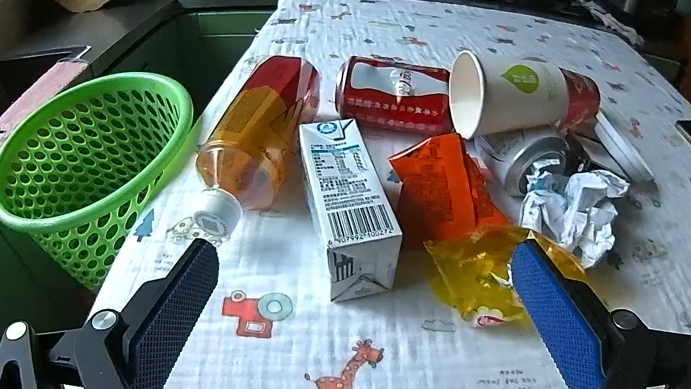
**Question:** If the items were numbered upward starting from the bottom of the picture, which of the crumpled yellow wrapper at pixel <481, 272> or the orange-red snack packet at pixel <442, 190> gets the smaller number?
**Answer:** the crumpled yellow wrapper

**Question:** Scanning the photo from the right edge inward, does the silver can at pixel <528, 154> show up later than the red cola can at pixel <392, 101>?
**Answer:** no

